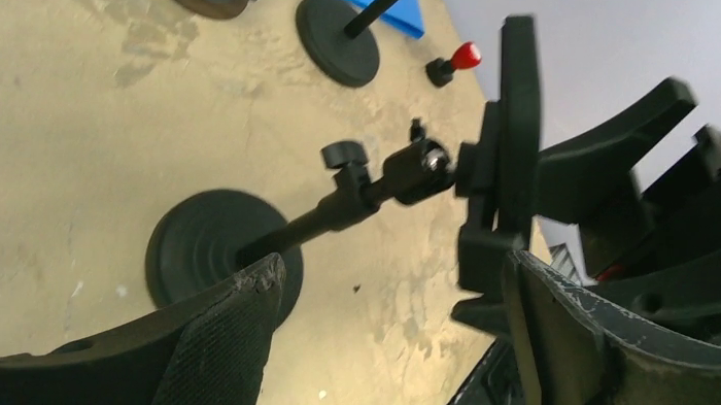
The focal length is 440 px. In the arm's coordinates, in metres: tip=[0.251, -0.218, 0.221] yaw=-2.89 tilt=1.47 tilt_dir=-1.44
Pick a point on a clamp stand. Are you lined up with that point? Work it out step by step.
Clamp stand: at (222, 229)
Spot straight below the gripper: (152, 355)
Error right in the picture ≈ 0.015 m
Error up in the picture ≈ 0.087 m
Picture right, in the arm's axes = (cos(yaw), sin(yaw)) = (cos(-2.89), sin(-2.89)) = (-0.969, -0.249)
Picture up, in the arm's axes = (-sin(yaw), cos(yaw)) = (0.249, -0.969)
Move = error right × picture right + error up × picture up = 0.015 × (-0.969, -0.249) + 0.087 × (0.249, -0.969) = (0.007, -0.088) m
Target = tip + move = (0.251, -0.218) + (0.007, -0.088) = (0.258, -0.306) m
Length of the move = √(0.007² + (-0.088)²) = 0.088 m
Lined up (within 0.02 m)? 0.088 ≥ 0.02, so no
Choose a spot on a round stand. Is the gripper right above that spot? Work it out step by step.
Round stand: at (343, 56)
Spot straight below the gripper: (152, 355)
Error right in the picture ≈ 0.084 m
Error up in the picture ≈ 0.319 m
Picture right, in the arm's axes = (cos(yaw), sin(yaw)) = (cos(-2.89), sin(-2.89)) = (-0.969, -0.249)
Picture up, in the arm's axes = (-sin(yaw), cos(yaw)) = (0.249, -0.969)
Move = error right × picture right + error up × picture up = 0.084 × (-0.969, -0.249) + 0.319 × (0.249, -0.969) = (-0.002, -0.330) m
Target = tip + move = (0.251, -0.218) + (-0.002, -0.330) = (0.249, -0.548) m
Length of the move = √((-0.002)² + (-0.330)²) = 0.330 m
Lined up (within 0.02 m)? 0.330 ≥ 0.02, so no
